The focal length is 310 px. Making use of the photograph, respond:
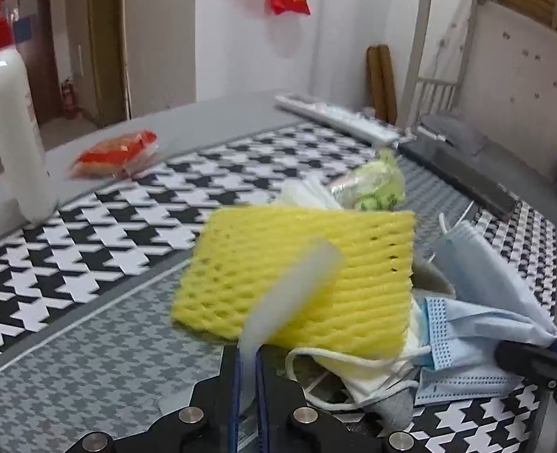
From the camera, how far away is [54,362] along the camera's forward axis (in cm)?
11.7

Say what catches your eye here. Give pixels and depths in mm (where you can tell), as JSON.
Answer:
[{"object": "red packet", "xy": [118, 154], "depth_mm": 253}, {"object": "yellow foam net", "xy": [363, 284]}, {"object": "white foam sheet", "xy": [290, 296], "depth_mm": 114}, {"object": "white pump bottle", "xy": [12, 134], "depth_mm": 154}]

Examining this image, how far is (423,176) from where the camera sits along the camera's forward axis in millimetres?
331

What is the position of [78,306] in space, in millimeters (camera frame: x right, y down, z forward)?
(-115, 42, 147)

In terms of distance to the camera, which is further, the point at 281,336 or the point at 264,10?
the point at 264,10

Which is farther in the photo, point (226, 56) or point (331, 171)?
point (226, 56)

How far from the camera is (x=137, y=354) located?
13.1 centimetres

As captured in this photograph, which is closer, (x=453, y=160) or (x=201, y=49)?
(x=453, y=160)

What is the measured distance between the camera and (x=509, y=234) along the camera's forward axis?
0.268m

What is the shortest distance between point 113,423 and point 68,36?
3.730 metres

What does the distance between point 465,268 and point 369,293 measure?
0.078 meters

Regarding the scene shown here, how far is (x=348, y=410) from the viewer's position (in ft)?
0.396

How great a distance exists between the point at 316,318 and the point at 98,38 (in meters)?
2.741

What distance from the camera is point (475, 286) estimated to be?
0.485 ft

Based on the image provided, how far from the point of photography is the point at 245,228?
6.37 inches

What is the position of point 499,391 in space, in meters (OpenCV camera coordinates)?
(0.131, 0.086, 0.126)

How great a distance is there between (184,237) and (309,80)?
1.731m

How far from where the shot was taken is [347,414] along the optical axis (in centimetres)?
11.9
